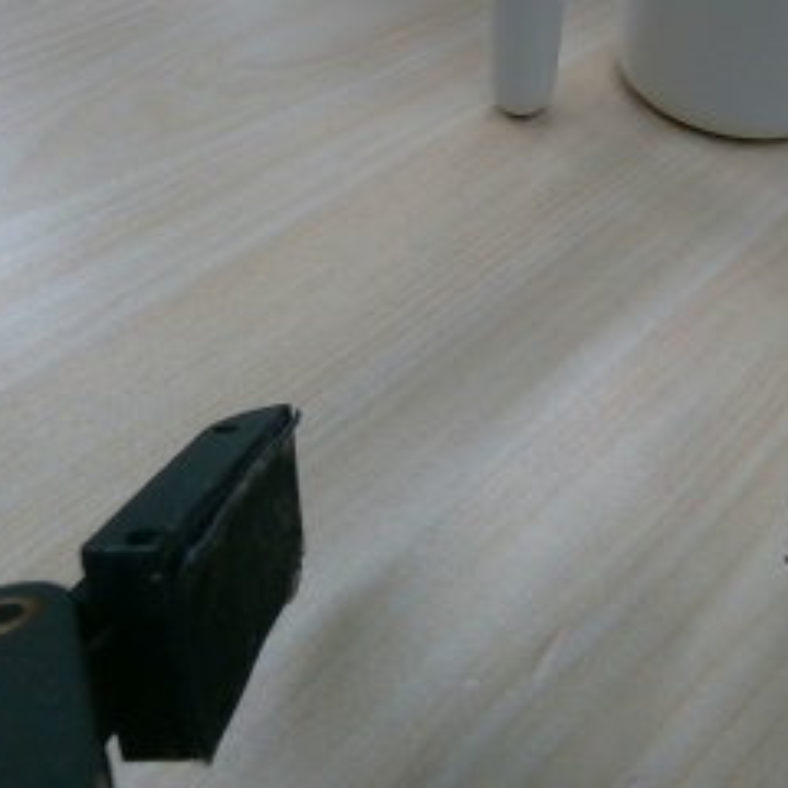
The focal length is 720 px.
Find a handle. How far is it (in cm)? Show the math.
Pixel: (526, 57)
Edges: (494, 59), (556, 59)
Apparent size = 556 - 494 = 62 px
True size ≈ 1.7 cm
Distance = focal length * true size / apparent size = 720 * 1.7 / 62 = 19.7 cm
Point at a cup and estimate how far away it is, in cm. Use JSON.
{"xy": [756, 64], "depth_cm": 17.8}
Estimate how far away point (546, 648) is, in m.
0.119
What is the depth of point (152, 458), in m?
0.136
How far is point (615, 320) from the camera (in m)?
0.159
